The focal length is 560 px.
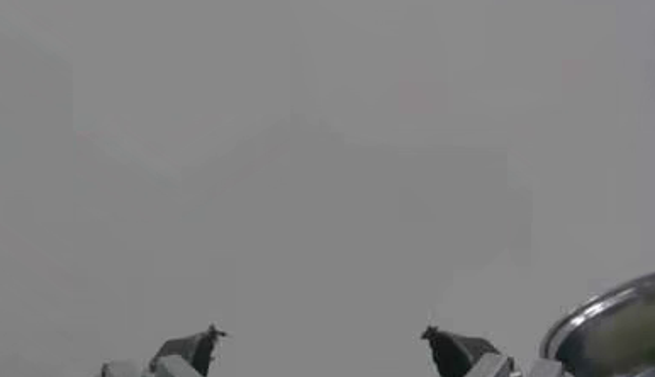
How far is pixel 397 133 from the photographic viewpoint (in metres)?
0.646

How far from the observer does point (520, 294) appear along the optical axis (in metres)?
0.659

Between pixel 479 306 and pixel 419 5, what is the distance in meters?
0.350

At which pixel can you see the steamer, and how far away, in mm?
(596, 321), 451 mm

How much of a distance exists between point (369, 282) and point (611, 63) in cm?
37.0

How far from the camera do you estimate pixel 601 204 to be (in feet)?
2.166

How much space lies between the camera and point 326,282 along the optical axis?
0.646 metres

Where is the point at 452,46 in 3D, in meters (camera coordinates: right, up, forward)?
(0.140, 0.159, 0.647)

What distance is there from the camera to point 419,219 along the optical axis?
65.0 cm

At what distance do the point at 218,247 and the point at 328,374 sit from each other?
0.197m

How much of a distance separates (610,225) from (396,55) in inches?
12.39

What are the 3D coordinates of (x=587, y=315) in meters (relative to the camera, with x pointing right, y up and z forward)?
(0.207, -0.101, 0.453)

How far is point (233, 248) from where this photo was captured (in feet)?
2.093

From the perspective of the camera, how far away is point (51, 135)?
62.3 cm

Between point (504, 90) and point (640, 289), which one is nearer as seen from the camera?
point (640, 289)

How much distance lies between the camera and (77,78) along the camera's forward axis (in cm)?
62.3

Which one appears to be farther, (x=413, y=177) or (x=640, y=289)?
(x=413, y=177)
